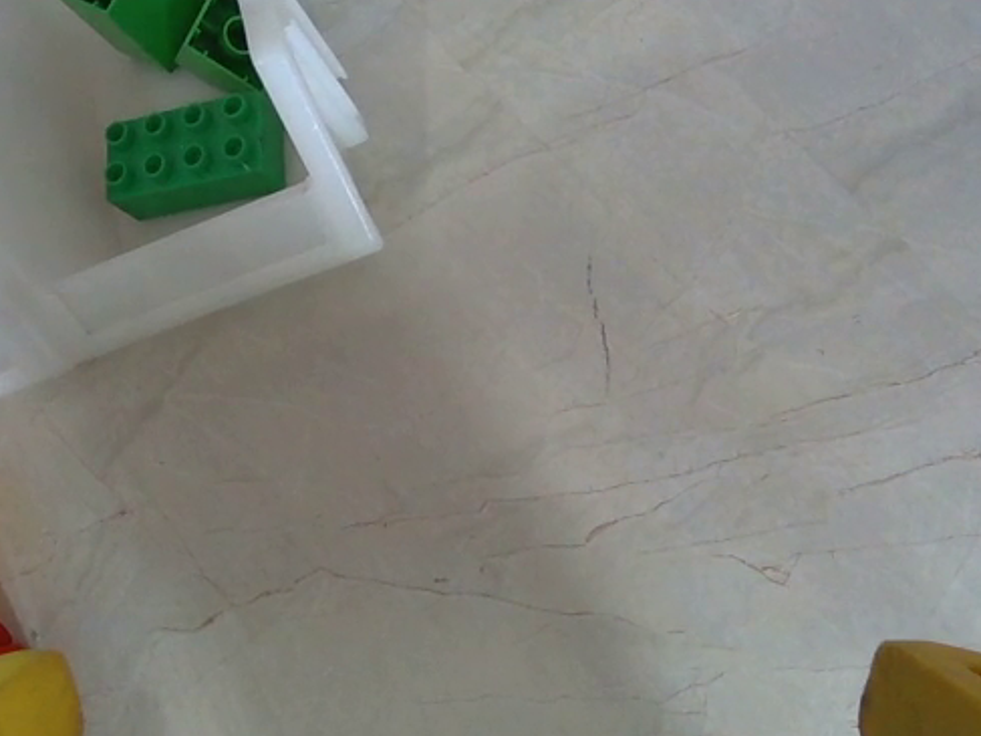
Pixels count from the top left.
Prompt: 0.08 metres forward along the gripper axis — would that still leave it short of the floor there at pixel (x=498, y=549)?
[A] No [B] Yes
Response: B

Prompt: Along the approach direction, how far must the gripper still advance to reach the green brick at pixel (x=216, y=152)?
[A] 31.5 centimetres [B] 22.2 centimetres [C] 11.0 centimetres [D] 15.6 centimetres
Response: B

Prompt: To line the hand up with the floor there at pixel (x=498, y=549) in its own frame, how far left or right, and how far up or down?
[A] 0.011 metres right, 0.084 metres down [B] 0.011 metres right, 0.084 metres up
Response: A

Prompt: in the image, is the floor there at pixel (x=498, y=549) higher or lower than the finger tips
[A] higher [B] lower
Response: A

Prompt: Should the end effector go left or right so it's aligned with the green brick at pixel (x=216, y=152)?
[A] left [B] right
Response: A

